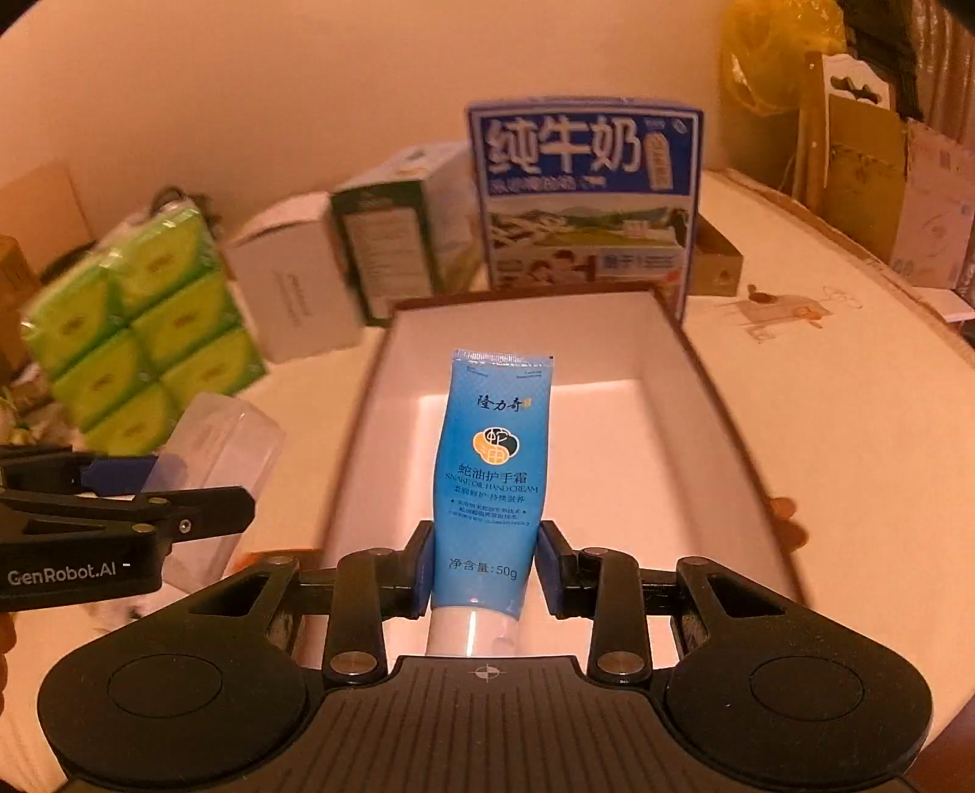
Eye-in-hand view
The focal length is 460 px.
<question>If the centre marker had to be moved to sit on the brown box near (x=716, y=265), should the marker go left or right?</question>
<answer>right</answer>
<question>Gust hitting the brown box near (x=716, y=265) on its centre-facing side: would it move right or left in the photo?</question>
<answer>right</answer>
